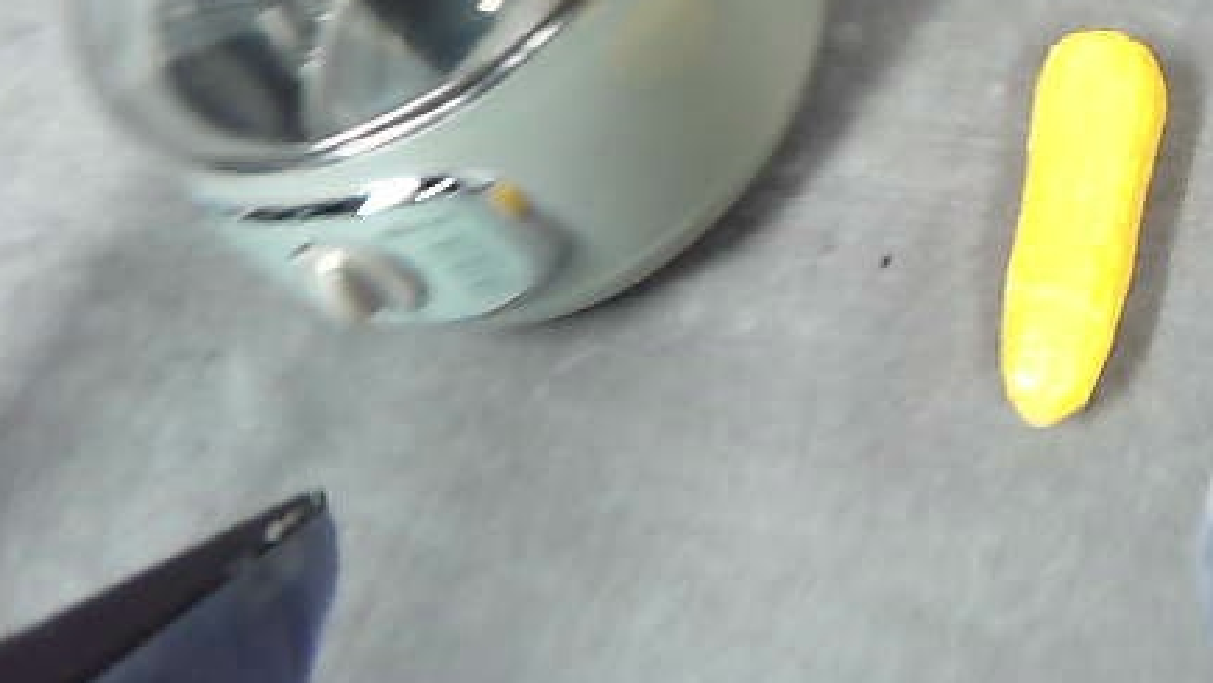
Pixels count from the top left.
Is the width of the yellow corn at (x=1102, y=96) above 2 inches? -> no
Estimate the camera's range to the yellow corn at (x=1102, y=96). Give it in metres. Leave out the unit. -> 0.401
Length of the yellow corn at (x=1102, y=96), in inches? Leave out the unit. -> 5.1
